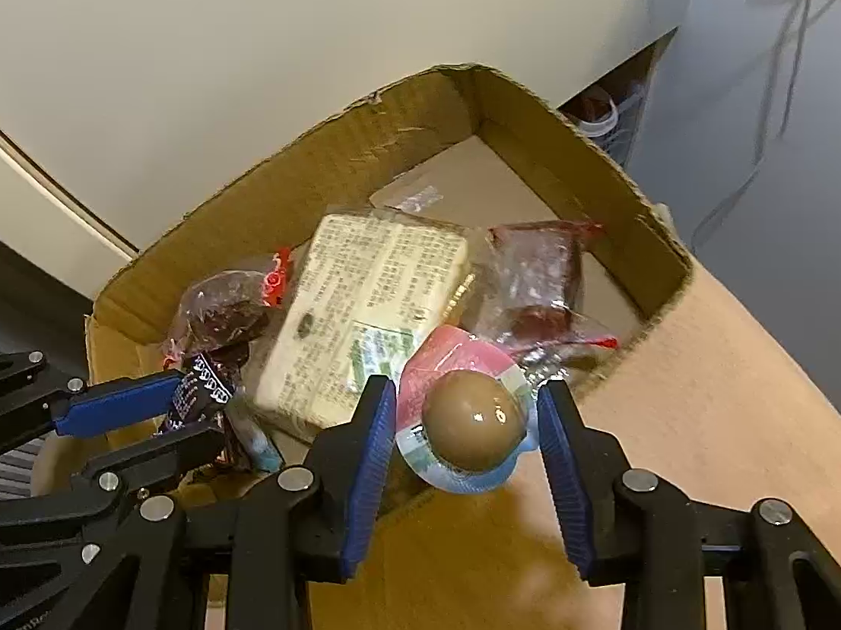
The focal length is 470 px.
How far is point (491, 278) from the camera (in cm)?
20.3
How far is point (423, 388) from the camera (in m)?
0.12
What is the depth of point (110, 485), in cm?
10.2
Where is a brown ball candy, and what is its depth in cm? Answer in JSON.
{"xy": [473, 422], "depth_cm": 11.1}
